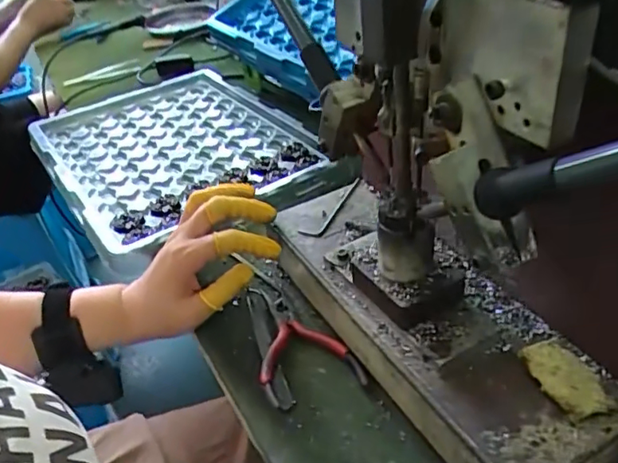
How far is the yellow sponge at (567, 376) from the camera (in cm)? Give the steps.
Edges: (534, 343), (603, 413)
True span across the line of sight ≈ 5.4 cm
Span in the image = √((603 - 534)² + (413 - 343)²) = 98 px
Focal length ≈ 570 px
Distance from the camera = focal length · true span / span in the image = 570 · 5.4 / 98 = 31.4 cm
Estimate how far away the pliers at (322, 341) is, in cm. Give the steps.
Edges: (272, 300), (272, 403)
True span across the line of sight ≈ 7.8 cm
Span in the image = 403 - 300 = 103 px
Distance from the camera = focal length · true span / span in the image = 570 · 7.8 / 103 = 43.2 cm
